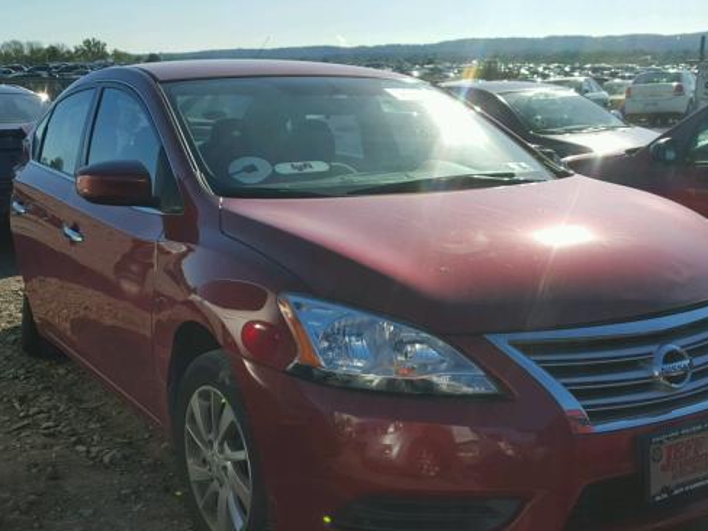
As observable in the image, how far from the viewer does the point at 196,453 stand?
3030 mm

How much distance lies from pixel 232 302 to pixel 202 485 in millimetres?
700

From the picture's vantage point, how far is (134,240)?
3.40 meters

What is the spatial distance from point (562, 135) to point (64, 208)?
610 cm

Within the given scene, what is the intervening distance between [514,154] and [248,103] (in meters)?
1.15

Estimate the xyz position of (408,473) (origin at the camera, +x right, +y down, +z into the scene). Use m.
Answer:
(0.14, 0.53, 2.31)

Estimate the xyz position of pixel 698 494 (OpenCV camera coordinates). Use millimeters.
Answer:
(964, 639, 2510)

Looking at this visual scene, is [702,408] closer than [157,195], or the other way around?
[702,408]

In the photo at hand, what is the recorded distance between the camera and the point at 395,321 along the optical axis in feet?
7.86

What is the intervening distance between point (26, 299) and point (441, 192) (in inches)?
112

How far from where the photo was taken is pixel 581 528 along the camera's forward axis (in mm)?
2375

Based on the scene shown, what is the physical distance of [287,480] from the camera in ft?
8.13

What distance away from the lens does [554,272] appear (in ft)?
8.26

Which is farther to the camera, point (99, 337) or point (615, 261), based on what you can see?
point (99, 337)

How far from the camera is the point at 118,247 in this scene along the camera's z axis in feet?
11.6

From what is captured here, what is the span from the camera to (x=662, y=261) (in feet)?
8.74

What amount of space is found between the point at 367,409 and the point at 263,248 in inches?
25.8

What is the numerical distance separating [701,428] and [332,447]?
3.29 feet

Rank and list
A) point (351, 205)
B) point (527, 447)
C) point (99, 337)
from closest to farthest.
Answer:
point (527, 447)
point (351, 205)
point (99, 337)

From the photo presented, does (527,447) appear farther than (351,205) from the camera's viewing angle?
No

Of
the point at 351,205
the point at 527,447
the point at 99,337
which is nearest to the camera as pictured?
the point at 527,447

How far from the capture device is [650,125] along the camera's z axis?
2671 centimetres

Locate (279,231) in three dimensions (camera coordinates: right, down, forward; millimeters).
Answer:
(-224, -102, 2773)
